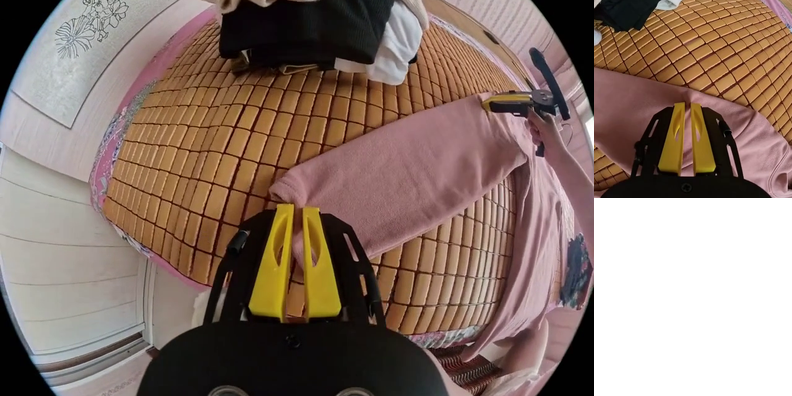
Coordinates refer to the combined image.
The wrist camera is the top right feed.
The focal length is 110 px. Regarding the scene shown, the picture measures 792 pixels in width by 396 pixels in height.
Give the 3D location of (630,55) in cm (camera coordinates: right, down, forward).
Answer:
(-12.1, -8.7, 17.8)

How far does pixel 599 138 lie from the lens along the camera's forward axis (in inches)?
5.69

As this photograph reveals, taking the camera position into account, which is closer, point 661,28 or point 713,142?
point 713,142

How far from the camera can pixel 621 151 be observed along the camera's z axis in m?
0.146

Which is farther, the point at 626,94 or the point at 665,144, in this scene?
the point at 626,94

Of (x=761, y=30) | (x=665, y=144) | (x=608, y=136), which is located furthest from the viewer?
(x=761, y=30)

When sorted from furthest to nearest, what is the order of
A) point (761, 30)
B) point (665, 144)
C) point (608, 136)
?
point (761, 30)
point (608, 136)
point (665, 144)

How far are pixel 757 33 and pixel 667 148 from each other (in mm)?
287

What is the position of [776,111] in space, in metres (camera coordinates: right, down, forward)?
(0.168, 0.023, 0.180)

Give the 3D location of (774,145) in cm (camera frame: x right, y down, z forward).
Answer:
(15.7, 8.6, 15.8)

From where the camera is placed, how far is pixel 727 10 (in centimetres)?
20.5

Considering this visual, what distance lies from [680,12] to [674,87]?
17.8cm

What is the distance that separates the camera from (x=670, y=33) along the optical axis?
0.608 ft

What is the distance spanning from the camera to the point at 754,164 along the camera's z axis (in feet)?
0.509

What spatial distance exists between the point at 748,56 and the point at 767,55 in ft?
0.187

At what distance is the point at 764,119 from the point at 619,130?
0.825ft

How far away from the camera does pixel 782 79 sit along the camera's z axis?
0.625 feet

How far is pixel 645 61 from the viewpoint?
177mm

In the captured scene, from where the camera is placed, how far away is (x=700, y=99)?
0.539 ft

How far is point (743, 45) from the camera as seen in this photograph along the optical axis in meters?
0.191

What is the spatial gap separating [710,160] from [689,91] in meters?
0.117

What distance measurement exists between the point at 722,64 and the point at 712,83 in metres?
0.042
